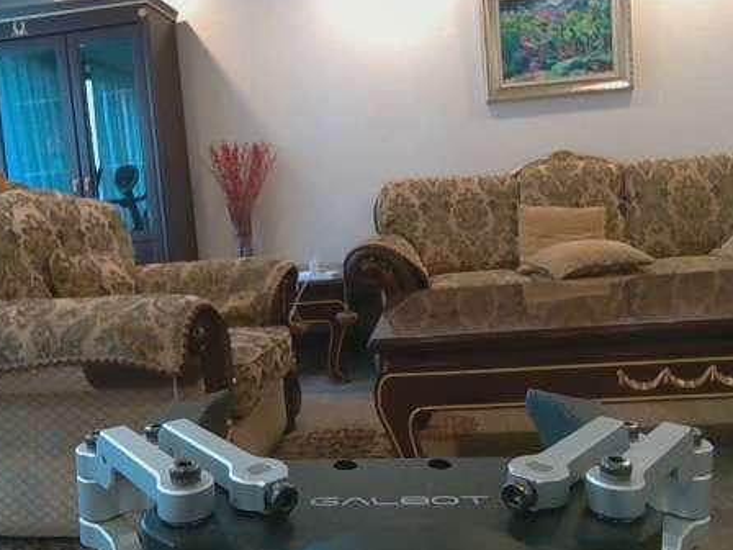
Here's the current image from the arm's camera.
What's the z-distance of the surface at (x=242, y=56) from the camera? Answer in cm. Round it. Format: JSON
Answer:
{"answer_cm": 386}
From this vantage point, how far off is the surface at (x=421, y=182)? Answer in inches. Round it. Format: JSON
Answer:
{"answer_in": 141}
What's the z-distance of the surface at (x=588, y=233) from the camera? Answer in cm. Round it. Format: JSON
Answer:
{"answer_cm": 334}
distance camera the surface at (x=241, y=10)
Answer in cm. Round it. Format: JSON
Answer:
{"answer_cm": 383}
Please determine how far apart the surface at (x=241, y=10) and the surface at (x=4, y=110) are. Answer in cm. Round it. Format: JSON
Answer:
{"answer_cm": 152}
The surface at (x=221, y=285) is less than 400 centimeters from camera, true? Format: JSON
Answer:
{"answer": true}
